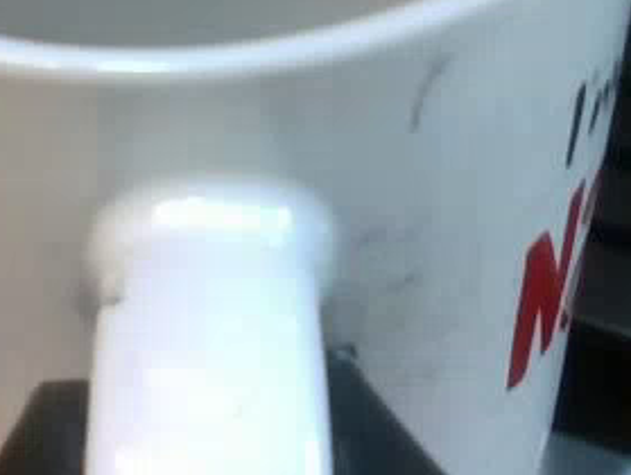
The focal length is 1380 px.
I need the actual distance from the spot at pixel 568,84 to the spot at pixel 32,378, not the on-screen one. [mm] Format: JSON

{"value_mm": 52}

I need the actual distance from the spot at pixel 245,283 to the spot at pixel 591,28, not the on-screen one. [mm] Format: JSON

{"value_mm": 37}

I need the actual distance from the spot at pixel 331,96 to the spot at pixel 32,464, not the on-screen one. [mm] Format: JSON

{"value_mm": 32}

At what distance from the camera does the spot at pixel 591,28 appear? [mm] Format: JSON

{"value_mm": 112}

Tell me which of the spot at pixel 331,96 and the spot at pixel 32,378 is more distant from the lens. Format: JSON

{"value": "spot at pixel 32,378"}

